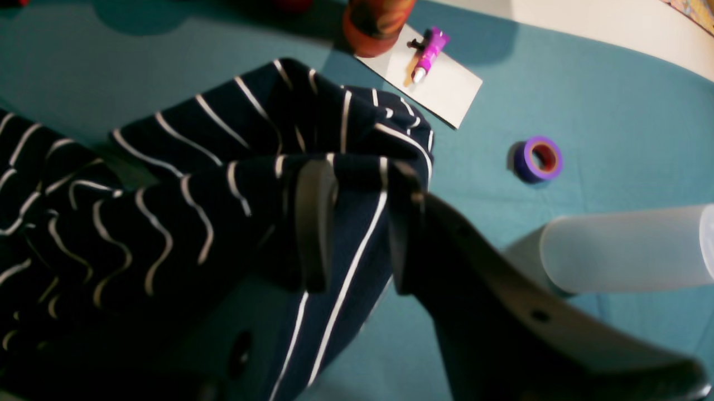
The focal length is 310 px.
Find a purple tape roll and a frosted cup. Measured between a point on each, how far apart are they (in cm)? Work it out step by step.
Purple tape roll: at (538, 159), depth: about 35.1 cm
Frosted cup: at (618, 250), depth: about 26.3 cm
Difference across the image: about 9.3 cm
Depth difference = 35.1 - 26.3 = 8.8 cm
Total distance = sqrt(difference across the image^2 + depth difference^2) = sqrt(9.3^2 + 8.8^2) = 12.8 cm
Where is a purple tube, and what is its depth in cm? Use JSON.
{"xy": [429, 52], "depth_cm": 34.0}
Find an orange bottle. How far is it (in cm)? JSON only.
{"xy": [373, 22], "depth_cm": 28.5}
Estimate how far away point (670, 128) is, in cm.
43.9
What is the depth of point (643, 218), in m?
0.254
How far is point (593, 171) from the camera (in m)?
0.378
